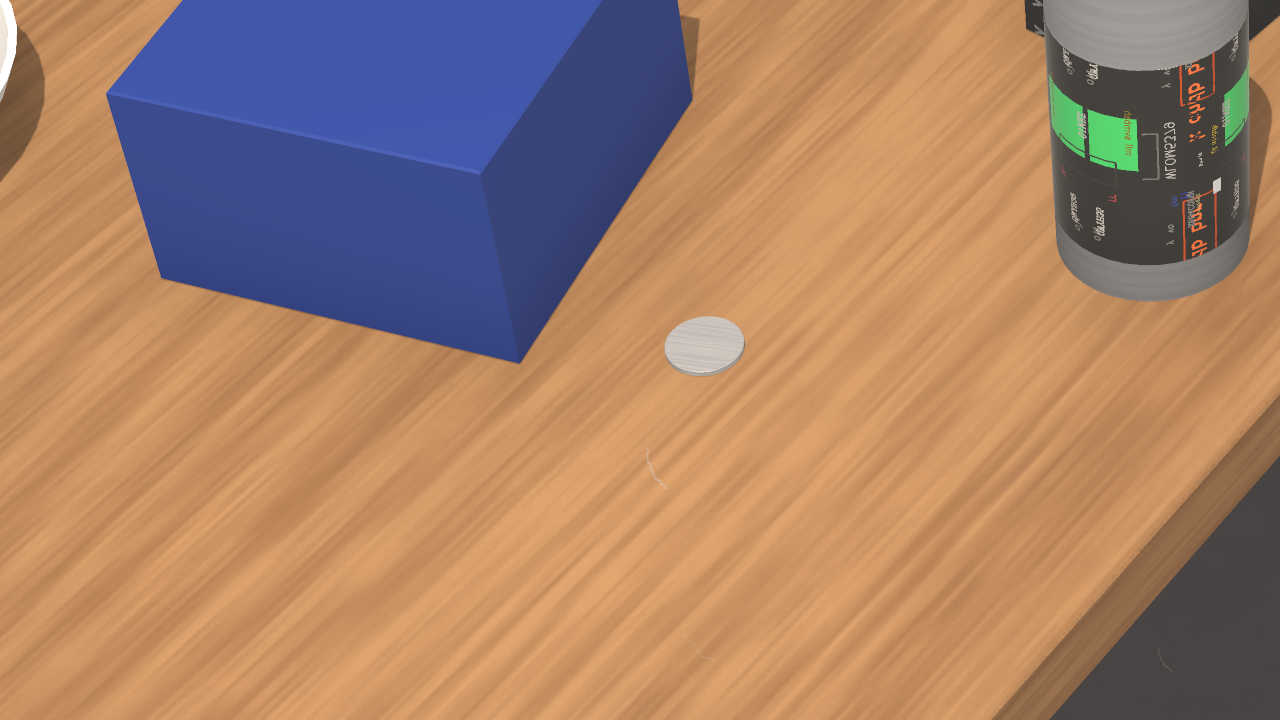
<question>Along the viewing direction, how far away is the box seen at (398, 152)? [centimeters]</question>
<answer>101.4 centimetres</answer>
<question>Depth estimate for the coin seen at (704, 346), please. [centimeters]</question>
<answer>105.0 centimetres</answer>
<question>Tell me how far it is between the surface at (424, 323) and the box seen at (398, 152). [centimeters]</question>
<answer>7.0 centimetres</answer>
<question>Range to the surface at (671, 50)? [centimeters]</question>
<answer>111.2 centimetres</answer>
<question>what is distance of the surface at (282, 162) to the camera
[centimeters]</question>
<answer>103.9 centimetres</answer>
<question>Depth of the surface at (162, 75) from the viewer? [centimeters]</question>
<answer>105.5 centimetres</answer>
